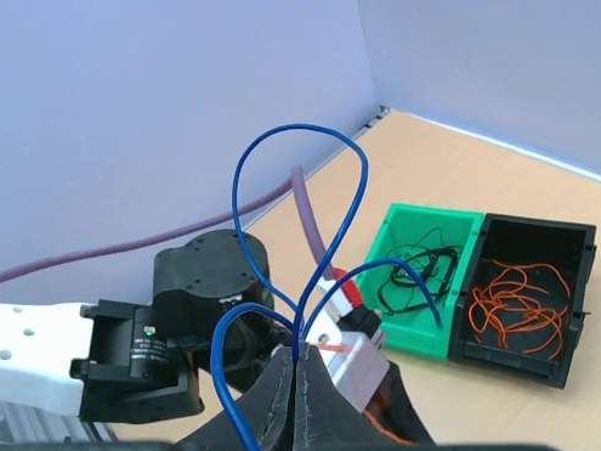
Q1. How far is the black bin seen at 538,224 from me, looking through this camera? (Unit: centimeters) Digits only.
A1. 54.5

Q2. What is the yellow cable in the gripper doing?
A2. The cable in the gripper is blue, not yellow, and it loops up and hangs over the sides.

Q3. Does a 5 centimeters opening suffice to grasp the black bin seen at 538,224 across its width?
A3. no

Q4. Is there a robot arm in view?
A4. Yes, a black and white robot arm is in view.

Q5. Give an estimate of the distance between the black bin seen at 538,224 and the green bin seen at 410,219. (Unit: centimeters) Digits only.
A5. 15.1

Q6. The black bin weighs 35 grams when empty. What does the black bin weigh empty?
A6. 35 grams.

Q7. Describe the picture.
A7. A gripper holds a looped blue cable near a black and white robot arm, with a green bin of black cable and a black bin of orange cable on a light wooden surface behind.

